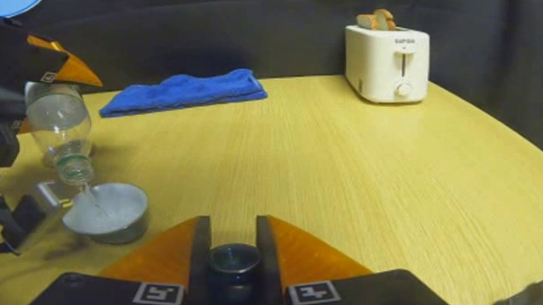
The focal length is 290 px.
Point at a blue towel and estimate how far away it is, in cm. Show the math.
Location: (183, 90)
Opposite edges: (111, 100), (259, 82)
Size in pixels = √((259 − 111)² + (100 − 82)²) = 149 px
Actual size ≈ 34.4 cm
Depth = focal length × actual size / size in pixels = 290 × 34.4 / 149 = 67.0 cm
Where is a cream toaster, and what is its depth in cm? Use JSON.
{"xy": [387, 52], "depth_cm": 45.0}
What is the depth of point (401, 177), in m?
0.294
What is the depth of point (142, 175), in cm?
37.0
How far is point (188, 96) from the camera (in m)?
0.596
